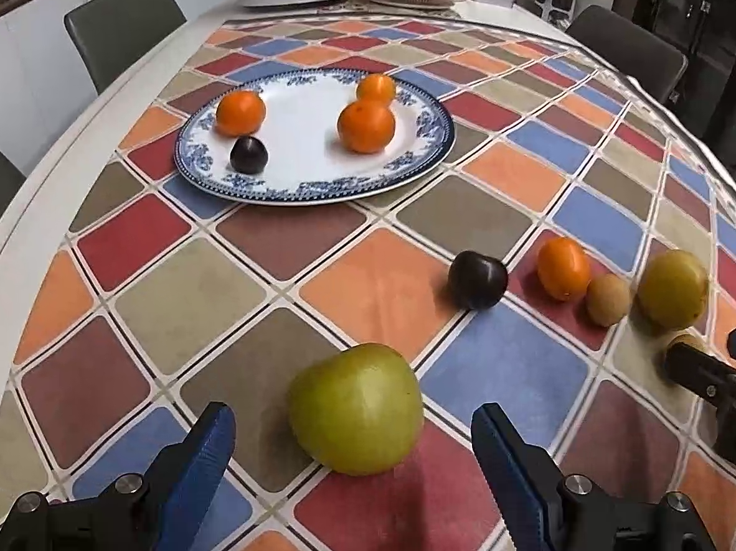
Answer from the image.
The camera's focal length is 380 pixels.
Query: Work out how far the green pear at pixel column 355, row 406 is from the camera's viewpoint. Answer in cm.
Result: 11.3 cm
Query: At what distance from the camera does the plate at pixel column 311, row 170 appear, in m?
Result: 0.242 m
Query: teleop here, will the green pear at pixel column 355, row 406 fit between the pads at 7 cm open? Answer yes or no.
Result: yes
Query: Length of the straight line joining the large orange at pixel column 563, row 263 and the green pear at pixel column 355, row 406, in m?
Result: 0.133 m
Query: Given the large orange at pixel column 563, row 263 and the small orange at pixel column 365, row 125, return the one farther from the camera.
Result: the small orange
